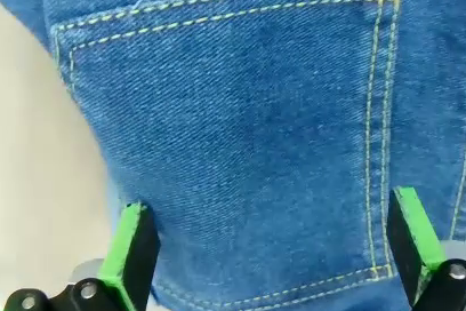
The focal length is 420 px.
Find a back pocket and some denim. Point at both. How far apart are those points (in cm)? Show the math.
Back pocket: pixel (235, 105), depth: about 12.6 cm
Denim: pixel (298, 15), depth: about 12.5 cm
Difference in the image plane: about 3.3 cm
Depth difference = 12.6 - 12.5 = 0.1 cm
Distance = sqrt(difference in the image plane^2 + depth difference^2) = sqrt(3.3^2 + 0.1^2) = 3.3 cm
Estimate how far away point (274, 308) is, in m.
0.164
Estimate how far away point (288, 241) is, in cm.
15.5
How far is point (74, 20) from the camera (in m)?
0.104
